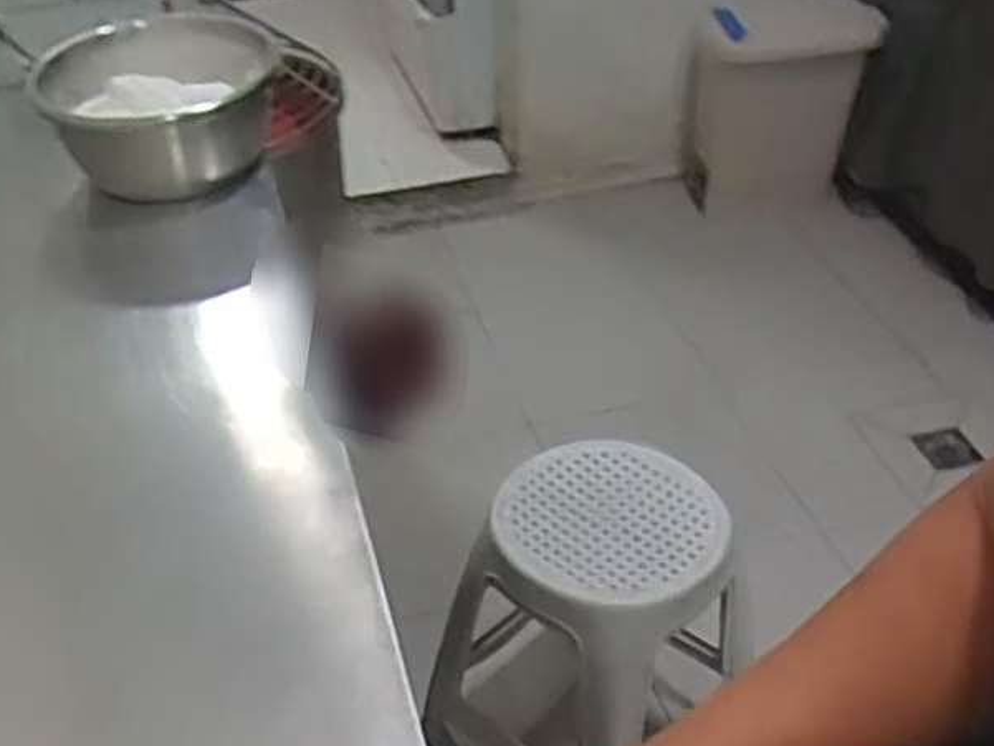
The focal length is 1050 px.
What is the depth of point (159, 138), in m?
1.115
